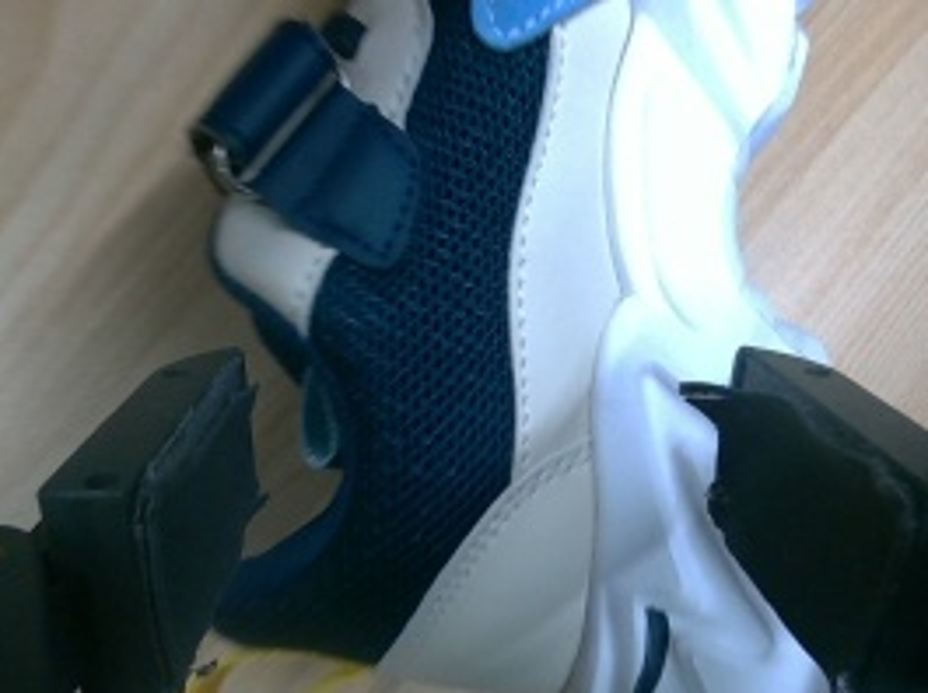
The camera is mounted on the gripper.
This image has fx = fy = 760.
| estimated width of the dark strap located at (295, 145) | 2.1 cm. |
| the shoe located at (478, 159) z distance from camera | 11.3 cm. |
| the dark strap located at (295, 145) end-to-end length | 3.3 cm. |
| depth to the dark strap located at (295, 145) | 11.0 cm. |
